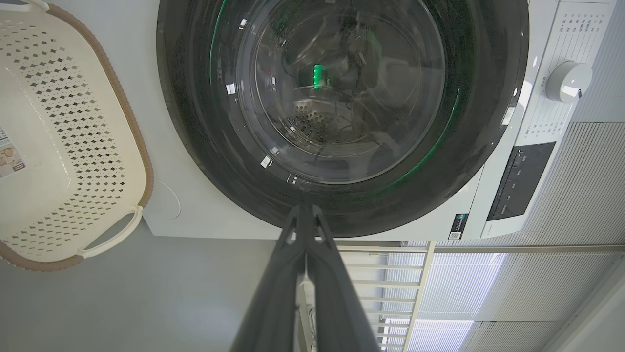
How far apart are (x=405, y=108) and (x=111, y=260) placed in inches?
22.90

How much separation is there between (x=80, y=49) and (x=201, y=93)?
0.558 feet

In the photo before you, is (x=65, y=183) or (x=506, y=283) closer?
(x=65, y=183)

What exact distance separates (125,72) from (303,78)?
0.867ft

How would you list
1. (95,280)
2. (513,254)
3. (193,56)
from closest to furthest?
1. (193,56)
2. (95,280)
3. (513,254)

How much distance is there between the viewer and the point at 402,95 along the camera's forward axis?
33.0 cm

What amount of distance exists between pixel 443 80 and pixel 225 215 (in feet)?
1.40

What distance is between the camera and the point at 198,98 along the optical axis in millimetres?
319

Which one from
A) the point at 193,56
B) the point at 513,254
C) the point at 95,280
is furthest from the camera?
the point at 513,254

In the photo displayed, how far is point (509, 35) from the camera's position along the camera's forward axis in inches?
9.11

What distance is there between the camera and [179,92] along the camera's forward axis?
31.5 cm

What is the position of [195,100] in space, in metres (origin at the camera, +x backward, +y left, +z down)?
(-0.320, 0.154, -0.093)

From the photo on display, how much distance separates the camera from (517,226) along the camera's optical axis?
40.7 cm

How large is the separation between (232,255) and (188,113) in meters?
0.74

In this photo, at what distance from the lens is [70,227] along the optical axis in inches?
12.55

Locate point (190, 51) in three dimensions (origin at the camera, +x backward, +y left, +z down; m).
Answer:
(-0.289, 0.147, -0.145)

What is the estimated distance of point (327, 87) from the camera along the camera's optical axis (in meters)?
0.35

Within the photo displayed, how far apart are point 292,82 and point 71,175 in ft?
1.29

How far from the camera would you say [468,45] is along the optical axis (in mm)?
265

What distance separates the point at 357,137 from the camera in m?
0.37

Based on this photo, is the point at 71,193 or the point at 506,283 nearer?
the point at 71,193

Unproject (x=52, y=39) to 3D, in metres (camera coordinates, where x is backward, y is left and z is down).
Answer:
(-0.287, 0.330, -0.168)
